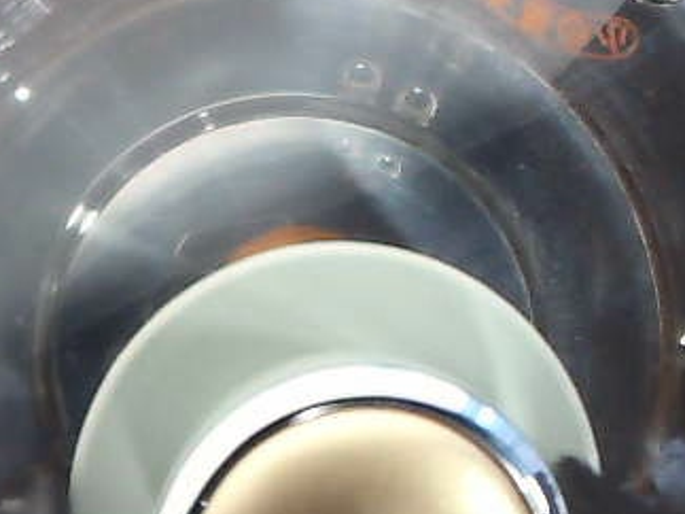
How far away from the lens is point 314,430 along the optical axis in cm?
9.9

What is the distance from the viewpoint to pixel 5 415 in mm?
240

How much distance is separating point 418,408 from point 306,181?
160 millimetres

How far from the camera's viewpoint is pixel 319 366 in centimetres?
10.2

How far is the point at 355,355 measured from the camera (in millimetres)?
107

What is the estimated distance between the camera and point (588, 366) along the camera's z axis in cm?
25.3

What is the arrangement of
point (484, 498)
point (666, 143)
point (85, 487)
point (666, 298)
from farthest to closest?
point (666, 298), point (666, 143), point (85, 487), point (484, 498)

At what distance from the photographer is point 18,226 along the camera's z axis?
0.761ft

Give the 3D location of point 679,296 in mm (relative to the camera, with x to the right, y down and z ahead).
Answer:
(80, 9, 233)

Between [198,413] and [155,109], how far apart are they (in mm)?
136

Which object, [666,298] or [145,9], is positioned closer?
[145,9]

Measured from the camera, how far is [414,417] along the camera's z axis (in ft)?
0.329

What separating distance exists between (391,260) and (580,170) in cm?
13.5

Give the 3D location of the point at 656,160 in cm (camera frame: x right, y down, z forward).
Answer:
(6.9, -2.1, 21.5)

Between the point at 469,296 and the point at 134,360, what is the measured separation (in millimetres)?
43

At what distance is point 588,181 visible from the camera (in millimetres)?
239

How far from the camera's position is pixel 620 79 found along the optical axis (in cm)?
19.7

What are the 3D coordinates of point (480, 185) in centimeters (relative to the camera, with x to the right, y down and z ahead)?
(3.6, -1.9, 25.5)

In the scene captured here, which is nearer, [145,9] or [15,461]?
[145,9]

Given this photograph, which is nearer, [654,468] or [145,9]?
[145,9]

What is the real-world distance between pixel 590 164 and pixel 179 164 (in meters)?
0.104

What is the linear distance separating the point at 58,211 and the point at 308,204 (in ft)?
0.212

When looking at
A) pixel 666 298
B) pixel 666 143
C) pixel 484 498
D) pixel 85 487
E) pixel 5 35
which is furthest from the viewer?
pixel 666 298
